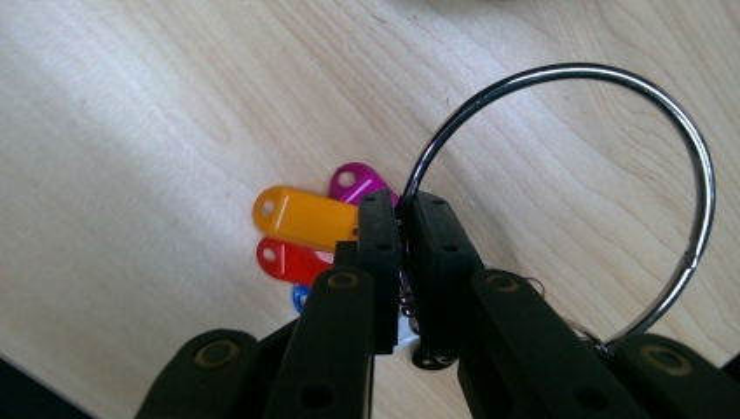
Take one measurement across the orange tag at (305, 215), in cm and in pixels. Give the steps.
True size: about 2.0 cm
Opposite edges: (299, 244), (311, 195)
Size in pixels = sqrt((311 - 299)^2 + (244 - 195)^2) = 50 px
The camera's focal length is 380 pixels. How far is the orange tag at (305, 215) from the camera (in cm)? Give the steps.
Distance = focal length * true size / size in pixels = 380 * 2.0 / 50 = 15.2 cm
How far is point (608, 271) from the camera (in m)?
0.20
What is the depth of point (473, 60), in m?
0.16
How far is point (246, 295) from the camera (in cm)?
17.1
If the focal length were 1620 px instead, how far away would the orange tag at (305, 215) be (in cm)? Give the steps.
Distance = focal length * true size / size in pixels = 1620 * 2.0 / 50 = 64.8 cm
